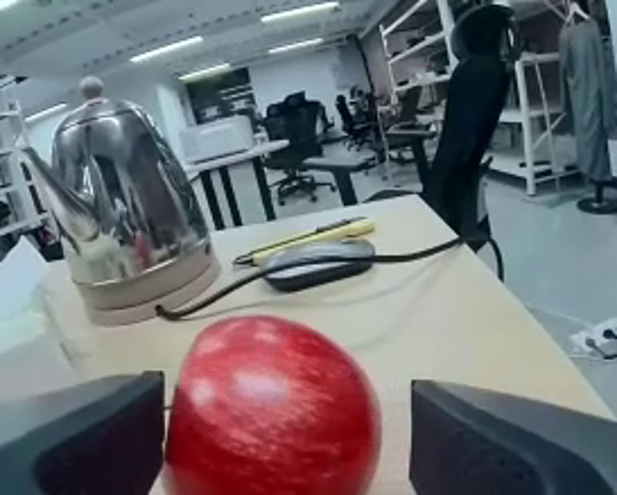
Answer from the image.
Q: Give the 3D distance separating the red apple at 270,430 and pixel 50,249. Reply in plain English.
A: About 2.76 m apart.
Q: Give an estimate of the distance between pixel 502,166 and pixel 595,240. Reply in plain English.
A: Looks like 1.23 m.
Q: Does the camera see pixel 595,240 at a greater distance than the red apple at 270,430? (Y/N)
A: Y
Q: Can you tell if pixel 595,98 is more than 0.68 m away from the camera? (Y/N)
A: Y
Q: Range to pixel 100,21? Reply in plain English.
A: Roughly 3.13 m.
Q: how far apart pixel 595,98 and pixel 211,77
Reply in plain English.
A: 4.57 m or so.
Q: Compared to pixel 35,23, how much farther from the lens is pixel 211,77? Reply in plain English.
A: Pixel 211,77 sits 1.68 m further back.
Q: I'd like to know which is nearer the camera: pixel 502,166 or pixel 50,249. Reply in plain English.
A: Pixel 50,249.
